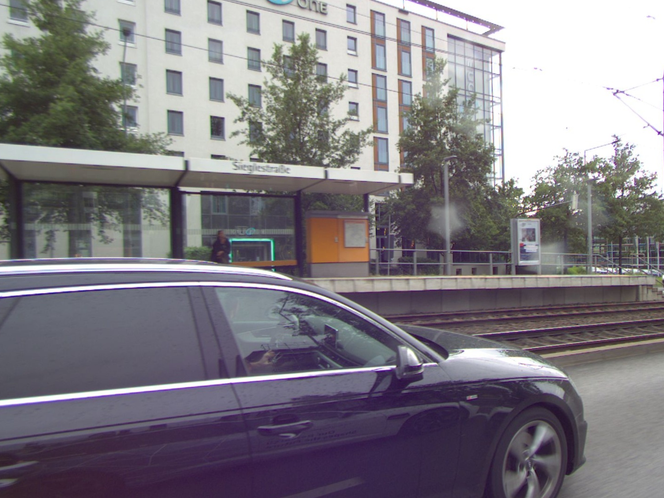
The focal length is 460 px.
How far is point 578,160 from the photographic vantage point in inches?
1361

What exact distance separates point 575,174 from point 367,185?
85.9 ft

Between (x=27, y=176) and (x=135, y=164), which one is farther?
(x=27, y=176)

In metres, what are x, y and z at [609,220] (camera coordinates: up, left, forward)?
(2.23, -22.71, 36.10)

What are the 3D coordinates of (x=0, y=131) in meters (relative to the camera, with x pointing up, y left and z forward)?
(4.80, 14.11, 20.77)

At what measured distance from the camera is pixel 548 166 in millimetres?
36297

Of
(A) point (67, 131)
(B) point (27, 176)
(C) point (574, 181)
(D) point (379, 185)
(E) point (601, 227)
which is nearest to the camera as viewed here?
(B) point (27, 176)

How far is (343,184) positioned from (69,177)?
7.22 meters

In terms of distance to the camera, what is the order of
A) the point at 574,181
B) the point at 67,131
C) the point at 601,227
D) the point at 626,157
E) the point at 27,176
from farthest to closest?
the point at 626,157 > the point at 601,227 > the point at 574,181 > the point at 67,131 > the point at 27,176

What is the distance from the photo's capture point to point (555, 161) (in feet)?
124

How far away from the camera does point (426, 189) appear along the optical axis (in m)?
30.4

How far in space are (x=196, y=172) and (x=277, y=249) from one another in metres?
24.7

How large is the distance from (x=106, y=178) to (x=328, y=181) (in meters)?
5.82

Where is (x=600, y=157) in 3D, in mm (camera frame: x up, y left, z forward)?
(6895, -21192, 34861)

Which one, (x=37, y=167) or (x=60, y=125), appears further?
(x=60, y=125)

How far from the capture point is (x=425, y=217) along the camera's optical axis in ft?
99.9

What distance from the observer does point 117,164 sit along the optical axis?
10.6 meters

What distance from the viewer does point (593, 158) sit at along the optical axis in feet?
111

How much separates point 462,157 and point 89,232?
73.6 feet

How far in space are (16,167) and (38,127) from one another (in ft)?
31.7

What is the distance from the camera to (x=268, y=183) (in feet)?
44.5

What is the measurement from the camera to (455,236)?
3680cm

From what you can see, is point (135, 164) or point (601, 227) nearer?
point (135, 164)
